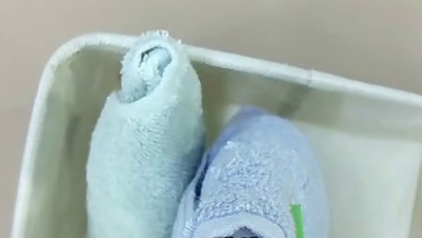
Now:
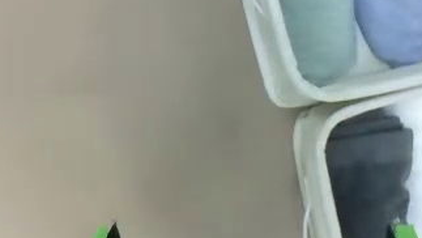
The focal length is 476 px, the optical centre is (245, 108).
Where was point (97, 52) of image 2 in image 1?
out of view
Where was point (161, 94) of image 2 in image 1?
out of view
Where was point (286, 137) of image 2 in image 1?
out of view
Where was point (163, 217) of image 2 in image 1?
out of view
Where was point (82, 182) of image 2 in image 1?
out of view
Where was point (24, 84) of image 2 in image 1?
out of view
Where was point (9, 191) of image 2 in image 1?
out of view
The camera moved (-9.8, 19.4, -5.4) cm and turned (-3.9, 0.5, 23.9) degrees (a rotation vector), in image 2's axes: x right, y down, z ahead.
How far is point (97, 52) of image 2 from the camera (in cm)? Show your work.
In image 1: out of view, so can't triangulate
Depth ~ 42.0 cm
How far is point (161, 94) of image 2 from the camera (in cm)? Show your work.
In image 1: out of view, so can't triangulate
Depth ~ 42.2 cm
